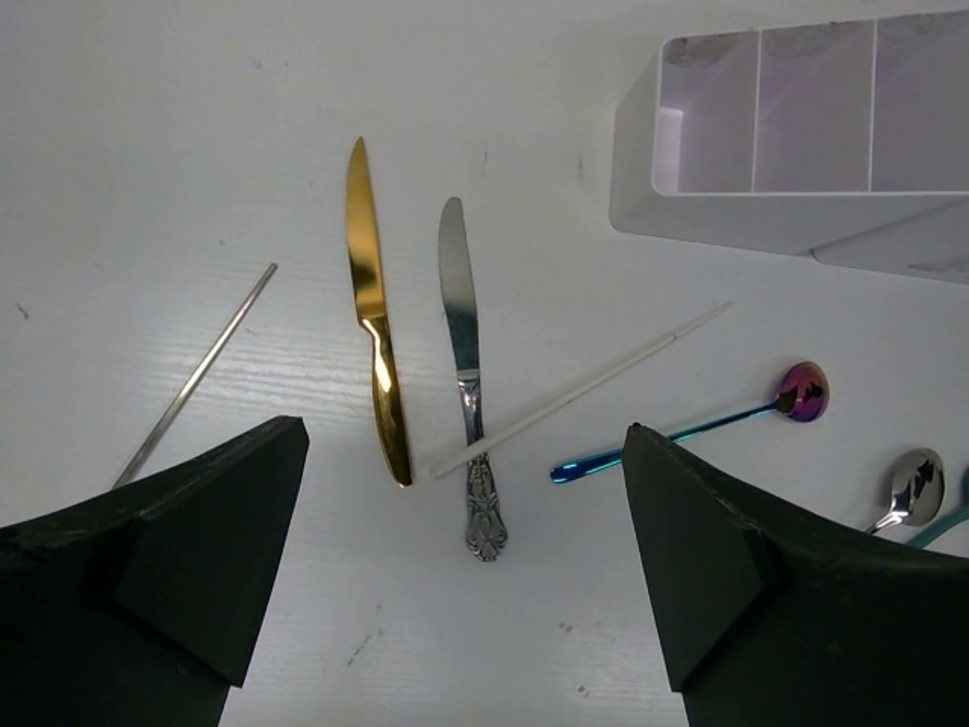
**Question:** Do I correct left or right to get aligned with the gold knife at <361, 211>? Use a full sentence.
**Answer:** Compared with the jaws, the gold knife at <361, 211> is off to the left.

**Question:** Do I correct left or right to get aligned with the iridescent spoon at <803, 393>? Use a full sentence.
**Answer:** Compared with the jaws, the iridescent spoon at <803, 393> is off to the right.

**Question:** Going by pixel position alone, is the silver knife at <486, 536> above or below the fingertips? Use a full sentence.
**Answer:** In the picture, the silver knife at <486, 536> is below the fingertips.

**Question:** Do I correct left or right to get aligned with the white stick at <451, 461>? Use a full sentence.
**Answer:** Compared with the jaws, the white stick at <451, 461> is off to the left.

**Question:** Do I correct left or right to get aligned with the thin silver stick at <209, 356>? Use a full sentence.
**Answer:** Compared with the jaws, the thin silver stick at <209, 356> is off to the left.

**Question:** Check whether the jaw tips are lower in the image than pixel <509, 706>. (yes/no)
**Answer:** No.

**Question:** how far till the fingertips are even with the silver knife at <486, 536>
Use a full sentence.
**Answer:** Along the gripper's pointing direction, the silver knife at <486, 536> lies ahead of the fingertips by 72 mm.

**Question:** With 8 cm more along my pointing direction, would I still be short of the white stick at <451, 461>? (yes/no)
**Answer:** yes

